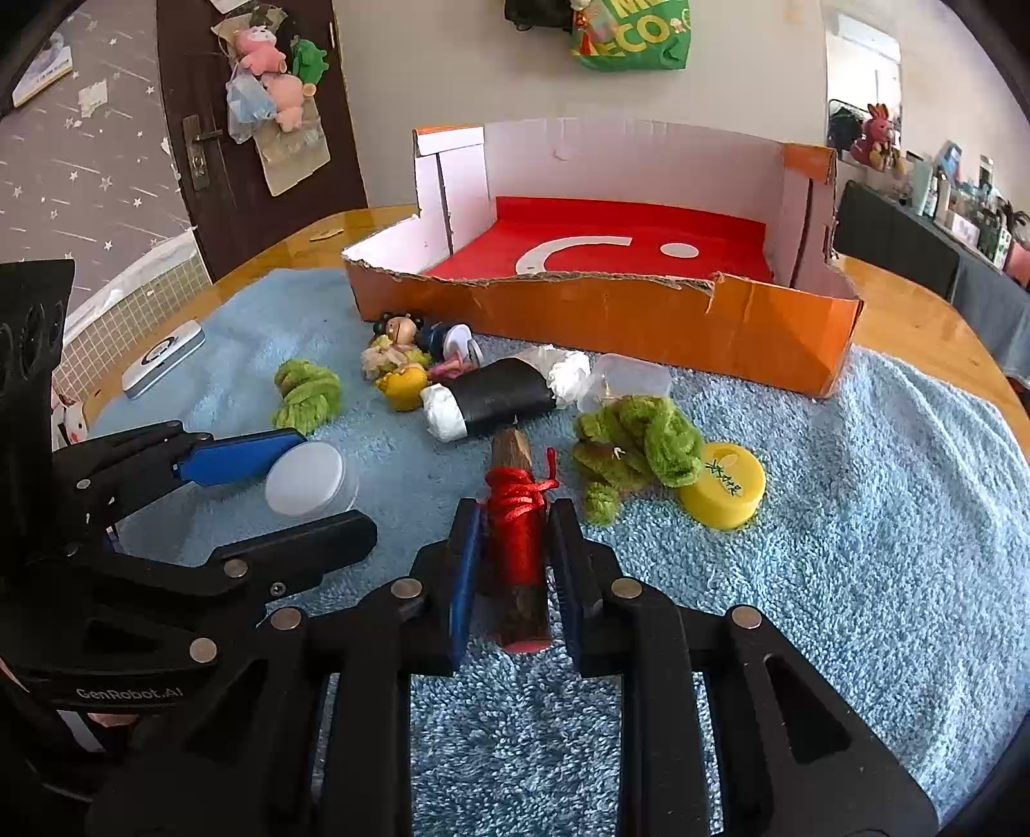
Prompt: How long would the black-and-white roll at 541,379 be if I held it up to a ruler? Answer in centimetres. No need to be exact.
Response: 7 centimetres, roughly.

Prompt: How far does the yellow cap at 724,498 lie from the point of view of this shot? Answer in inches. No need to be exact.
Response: It's roughly 4 inches from the lens.

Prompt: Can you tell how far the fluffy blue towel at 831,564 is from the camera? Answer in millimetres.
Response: It's 94 millimetres away.

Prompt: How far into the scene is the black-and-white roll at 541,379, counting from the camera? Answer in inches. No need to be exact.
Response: Close to 6 inches.

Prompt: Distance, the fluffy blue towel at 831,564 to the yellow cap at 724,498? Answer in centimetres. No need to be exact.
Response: I get 5 centimetres.

